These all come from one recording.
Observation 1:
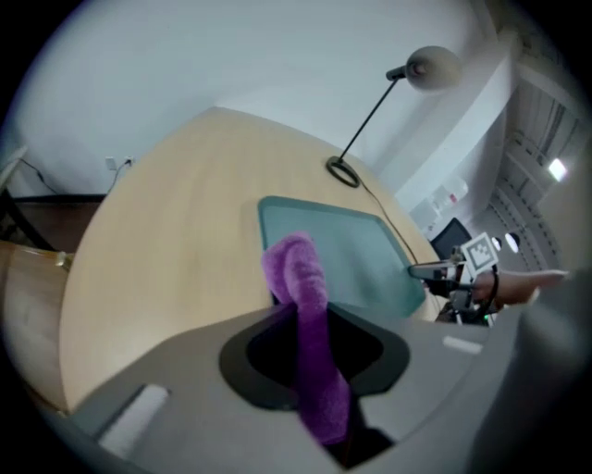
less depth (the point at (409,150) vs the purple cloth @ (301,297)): The purple cloth @ (301,297).
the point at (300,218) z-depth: 23.7 cm.
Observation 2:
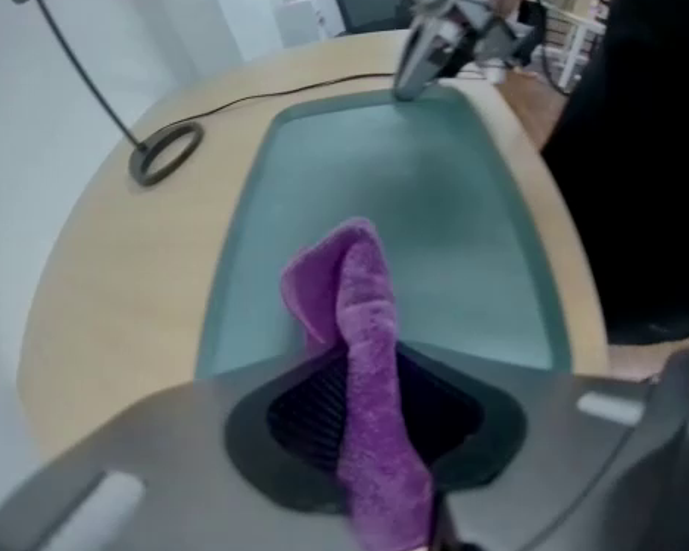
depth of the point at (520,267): 12.7 cm.
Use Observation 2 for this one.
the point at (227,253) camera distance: 18.0 cm.
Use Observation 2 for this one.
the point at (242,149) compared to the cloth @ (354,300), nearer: The cloth @ (354,300).
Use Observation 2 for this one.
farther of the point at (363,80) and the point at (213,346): The point at (363,80).
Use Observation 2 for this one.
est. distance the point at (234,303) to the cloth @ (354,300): 10.2 cm.
